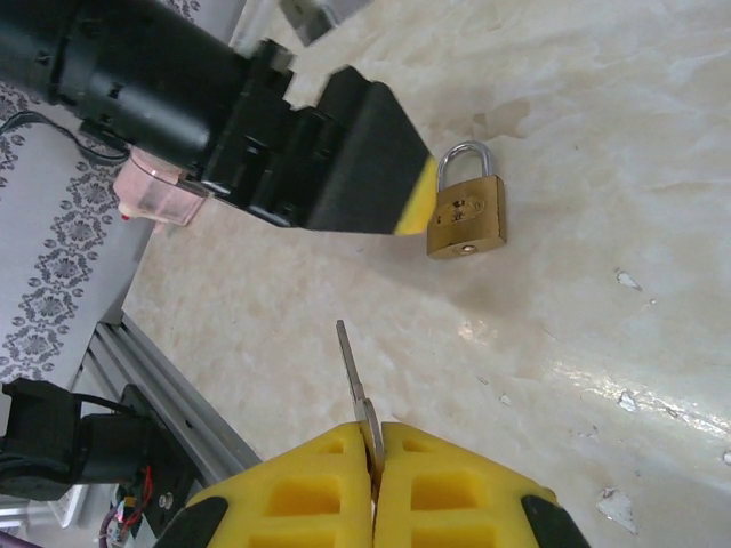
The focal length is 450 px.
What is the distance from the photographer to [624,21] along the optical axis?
0.240m

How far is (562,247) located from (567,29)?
13.8 centimetres

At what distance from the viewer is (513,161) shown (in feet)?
0.864

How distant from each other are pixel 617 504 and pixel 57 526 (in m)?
0.665

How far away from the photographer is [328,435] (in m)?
0.083

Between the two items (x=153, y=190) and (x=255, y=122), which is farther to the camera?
(x=153, y=190)

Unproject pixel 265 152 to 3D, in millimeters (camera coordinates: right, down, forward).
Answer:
(-37, -47, 166)

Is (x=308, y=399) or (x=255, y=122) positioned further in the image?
(x=308, y=399)

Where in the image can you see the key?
[354, 383]

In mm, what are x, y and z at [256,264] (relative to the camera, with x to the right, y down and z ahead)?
(-103, -14, 425)

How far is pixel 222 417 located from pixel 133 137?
0.285m

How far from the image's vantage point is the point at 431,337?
0.268 m

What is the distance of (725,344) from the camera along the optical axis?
0.568 ft

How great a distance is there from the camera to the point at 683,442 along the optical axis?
0.173m

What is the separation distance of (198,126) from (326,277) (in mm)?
191

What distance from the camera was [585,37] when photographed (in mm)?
254

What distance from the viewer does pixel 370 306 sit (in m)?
0.309

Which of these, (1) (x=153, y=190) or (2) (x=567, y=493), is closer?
(2) (x=567, y=493)
